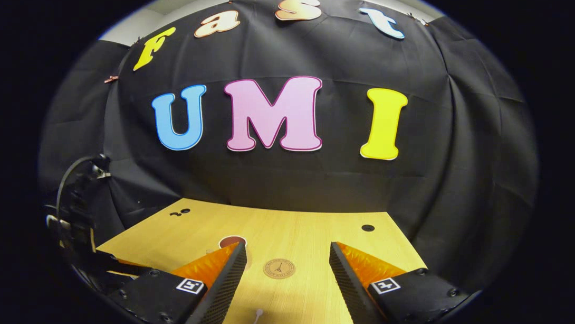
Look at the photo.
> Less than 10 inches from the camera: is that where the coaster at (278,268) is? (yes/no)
No
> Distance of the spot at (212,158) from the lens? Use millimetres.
About 655 millimetres
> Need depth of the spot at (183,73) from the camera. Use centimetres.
About 52.1 centimetres
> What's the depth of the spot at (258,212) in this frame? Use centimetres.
About 69.9 centimetres
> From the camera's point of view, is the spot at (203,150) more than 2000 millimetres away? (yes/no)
No
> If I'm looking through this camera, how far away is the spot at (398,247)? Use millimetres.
About 393 millimetres
